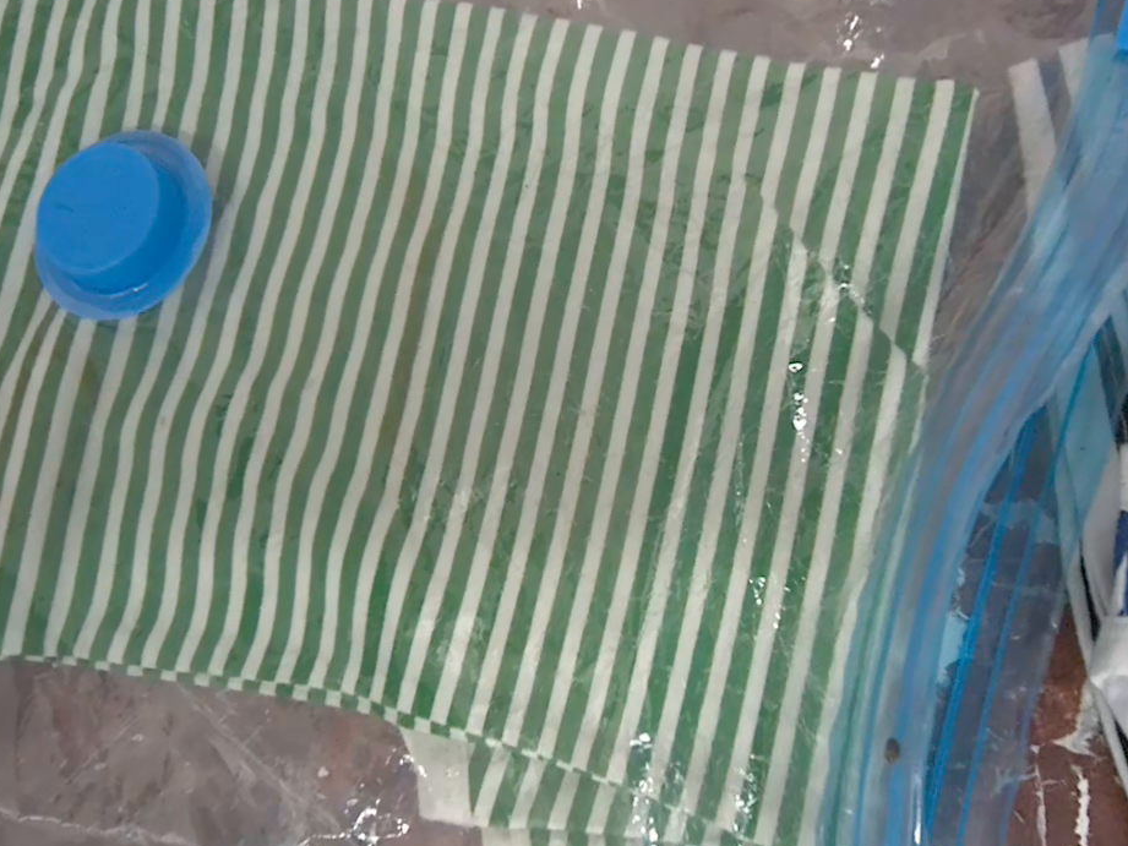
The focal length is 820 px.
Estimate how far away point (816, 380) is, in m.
0.212
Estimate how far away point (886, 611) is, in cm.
20.3
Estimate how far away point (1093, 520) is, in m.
0.198
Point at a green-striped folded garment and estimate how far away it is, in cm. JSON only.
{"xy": [412, 370], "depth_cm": 22.9}
